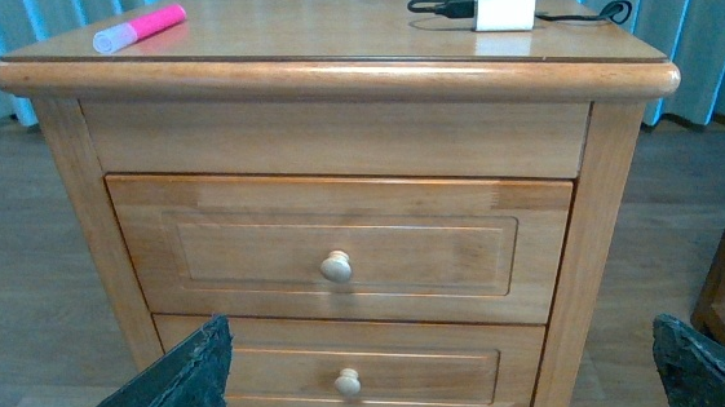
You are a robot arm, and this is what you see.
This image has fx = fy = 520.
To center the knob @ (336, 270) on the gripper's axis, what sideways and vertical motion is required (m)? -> Left 0.053 m, then down 0.181 m
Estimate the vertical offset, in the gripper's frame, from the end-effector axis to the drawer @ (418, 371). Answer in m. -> Down 0.324 m
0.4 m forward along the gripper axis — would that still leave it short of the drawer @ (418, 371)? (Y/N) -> N
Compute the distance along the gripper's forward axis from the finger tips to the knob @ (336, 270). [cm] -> 26.4 cm
